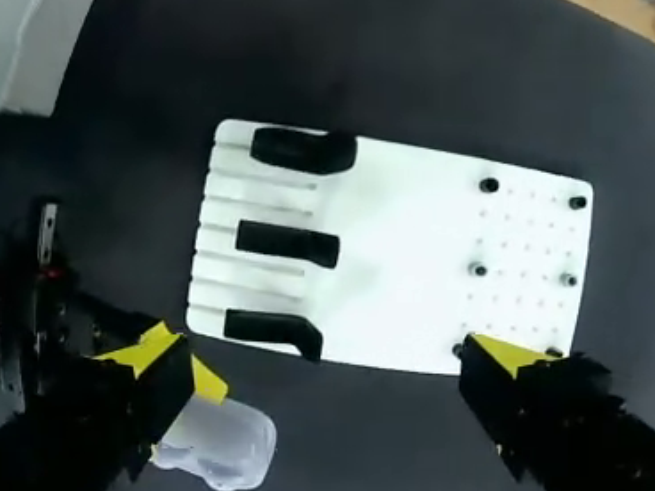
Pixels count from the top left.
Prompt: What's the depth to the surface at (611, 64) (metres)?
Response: 0.245 metres from the camera.

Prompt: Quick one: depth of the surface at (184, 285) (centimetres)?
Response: Approximately 26.9 centimetres.

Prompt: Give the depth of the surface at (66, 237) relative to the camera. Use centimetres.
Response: The depth is 27.4 centimetres.

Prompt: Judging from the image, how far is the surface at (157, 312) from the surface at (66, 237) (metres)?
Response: About 0.112 metres, straight-line.

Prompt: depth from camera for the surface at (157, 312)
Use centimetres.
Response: It's about 26.9 centimetres away.

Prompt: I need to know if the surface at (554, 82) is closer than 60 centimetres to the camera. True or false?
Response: true

